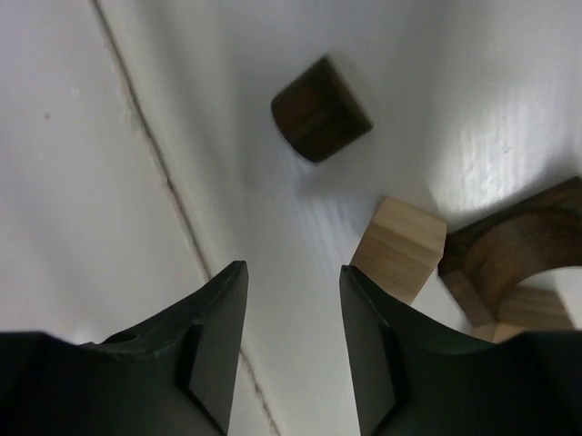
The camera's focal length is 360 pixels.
1. In this picture, how far from the camera is the spot at (321, 338)?
~8.3 inches
2. By how much does the camera's distance to the tan cube at (398, 247) exceed its distance to the spot at (374, 339)?
~2.3 inches
3. Distance of the spot at (78, 260) from the lens?
~9.3 inches
4. For this image, determine the depth of the spot at (247, 158).
~6.8 inches
